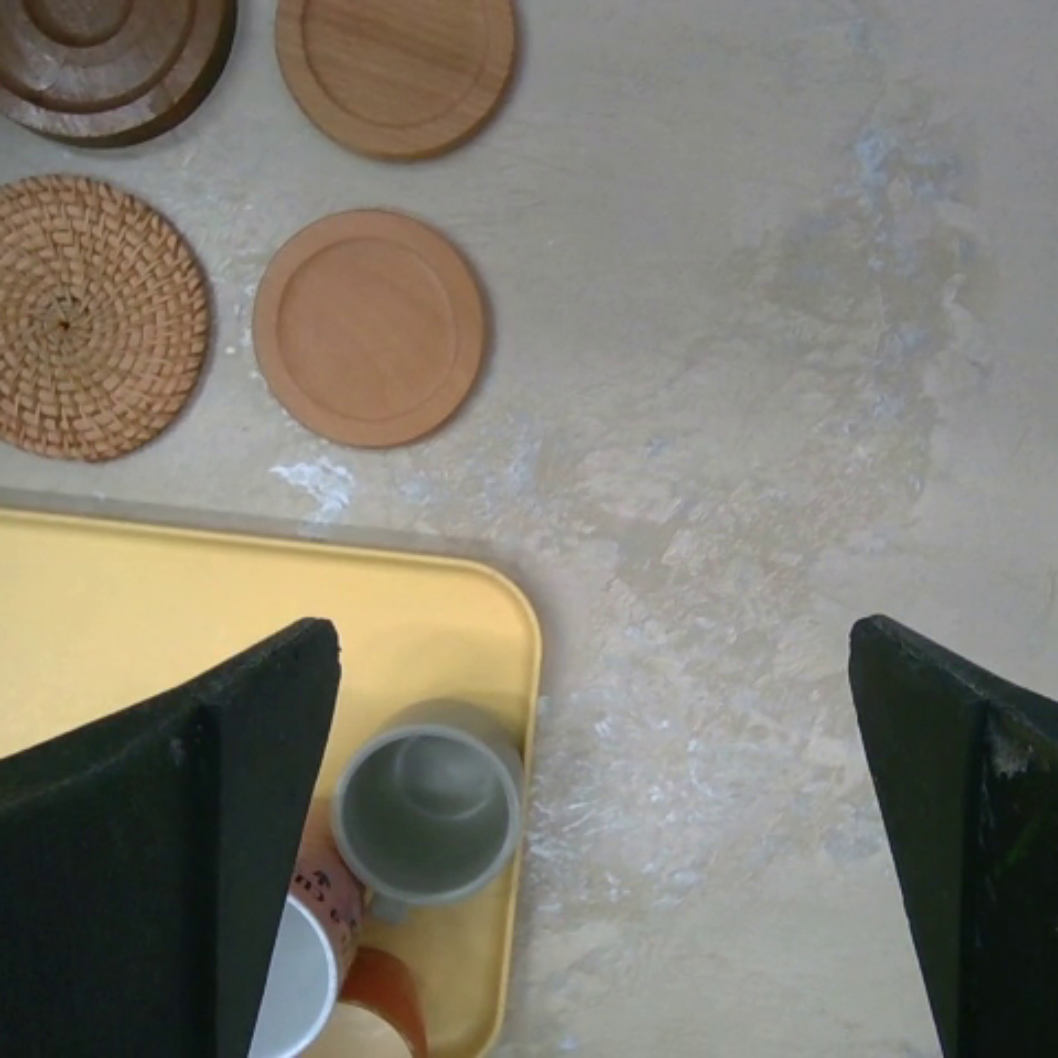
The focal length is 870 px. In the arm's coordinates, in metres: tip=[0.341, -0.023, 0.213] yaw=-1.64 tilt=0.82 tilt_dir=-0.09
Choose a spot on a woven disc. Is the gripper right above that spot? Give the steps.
Woven disc: at (67, 296)
Going straight down, the gripper lands at: (585, 543)
Offset right in the picture ≈ -0.199 m
Offset up in the picture ≈ 0.096 m
Picture right, in the arm's axes = (cos(yaw), sin(yaw)) = (cos(-1.64), sin(-1.64)) = (-0.069, -0.998)
Picture up, in the arm's axes = (-sin(yaw), cos(yaw)) = (0.998, -0.069)
Move = offset right · picture right + offset up · picture up = -0.199 · (-0.069, -0.998) + 0.096 · (0.998, -0.069) = (0.110, 0.192) m
Goal = tip + move = (0.341, -0.023) + (0.110, 0.192) = (0.451, 0.169) m
Distance to move = √(0.110² + 0.192²) = 0.221 m
Lined up (within 0.02 m)? 0.221 ≥ 0.02, so no
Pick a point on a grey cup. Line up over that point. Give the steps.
Grey cup: at (430, 794)
Going straight down, the gripper lands at: (585, 543)
Offset right in the picture ≈ -0.063 m
Offset up in the picture ≈ -0.102 m
Picture right, in the arm's axes = (cos(yaw), sin(yaw)) = (cos(-1.64), sin(-1.64)) = (-0.069, -0.998)
Picture up, in the arm's axes = (-sin(yaw), cos(yaw)) = (0.998, -0.069)
Move = offset right · picture right + offset up · picture up = -0.063 · (-0.069, -0.998) + (-0.102) · (0.998, -0.069) = (-0.097, 0.070) m
Goal = tip + move = (0.341, -0.023) + (-0.097, 0.070) = (0.244, 0.047) m
Distance to move = √((-0.097)² + 0.070²) = 0.120 m
Lined up to begin with (within 0.02 m)? 0.120 ≥ 0.02, so no
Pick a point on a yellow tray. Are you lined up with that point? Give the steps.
Yellow tray: at (27, 627)
Going straight down, the gripper lands at: (585, 543)
Offset right in the picture ≈ -0.225 m
Offset up in the picture ≈ -0.034 m
Picture right, in the arm's axes = (cos(yaw), sin(yaw)) = (cos(-1.64), sin(-1.64)) = (-0.069, -0.998)
Picture up, in the arm's axes = (-sin(yaw), cos(yaw)) = (0.998, -0.069)
Move = offset right · picture right + offset up · picture up = -0.225 · (-0.069, -0.998) + (-0.034) · (0.998, -0.069) = (-0.018, 0.227) m
Goal = tip + move = (0.341, -0.023) + (-0.018, 0.227) = (0.323, 0.204) m
Distance to move = √((-0.018)² + 0.227²) = 0.228 m
Lined up (within 0.02 m)? 0.228 ≥ 0.02, so no
